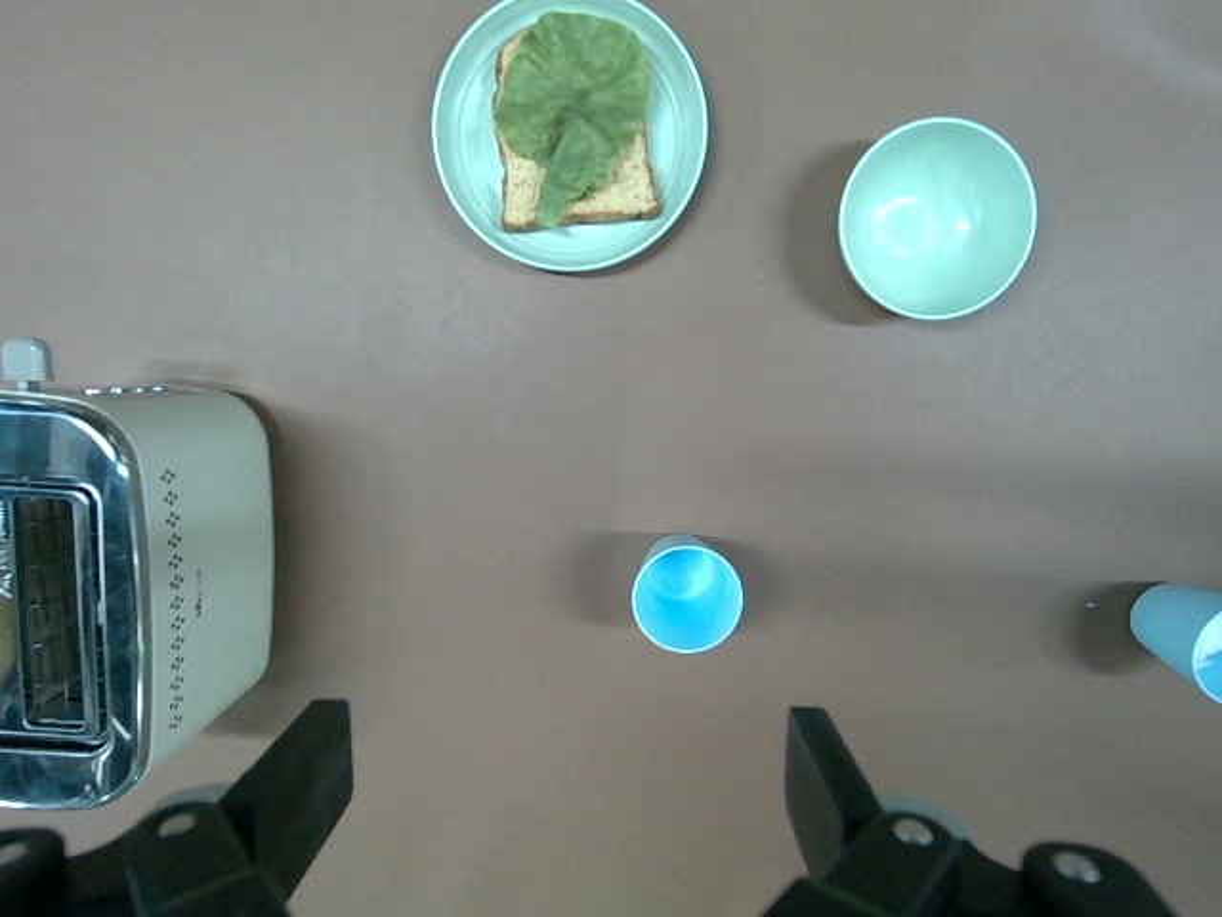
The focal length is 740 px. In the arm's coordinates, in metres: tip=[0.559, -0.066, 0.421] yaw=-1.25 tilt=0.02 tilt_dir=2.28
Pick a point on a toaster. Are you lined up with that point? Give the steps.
Toaster: at (134, 486)
Spot straight below the gripper: (615, 493)
Gap right in the picture ≈ -0.270 m
Gap up in the picture ≈ 0.033 m
Picture right, in the arm's axes = (cos(yaw), sin(yaw)) = (cos(-1.25), sin(-1.25)) = (0.315, -0.949)
Picture up, in the arm's axes = (-sin(yaw), cos(yaw)) = (0.949, 0.315)
Move = gap right · picture right + gap up · picture up = -0.270 · (0.315, -0.949) + 0.033 · (0.949, 0.315) = (-0.054, 0.267) m
New position = tip + move = (0.559, -0.066) + (-0.054, 0.267) = (0.505, 0.201) m
Distance to move = √((-0.054)² + 0.267²) = 0.272 m
Lined up (within 0.02 m)? 0.272 ≥ 0.02, so no
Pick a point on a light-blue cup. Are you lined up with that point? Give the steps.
Light-blue cup: at (684, 591)
Spot straight below the gripper: (615, 493)
Gap right in the picture ≈ 0.054 m
Gap up in the picture ≈ -0.080 m
Picture right, in the arm's axes = (cos(yaw), sin(yaw)) = (cos(-1.25), sin(-1.25)) = (0.315, -0.949)
Picture up, in the arm's axes = (-sin(yaw), cos(yaw)) = (0.949, 0.315)
Move = gap right · picture right + gap up · picture up = 0.054 · (0.315, -0.949) + (-0.080) · (0.949, 0.315) = (-0.059, -0.076) m
New position = tip + move = (0.559, -0.066) + (-0.059, -0.076) = (0.500, -0.142) m
Distance to move = √((-0.059)² + (-0.076)²) = 0.096 m
Lined up (within 0.02 m)? 0.096 ≥ 0.02, so no
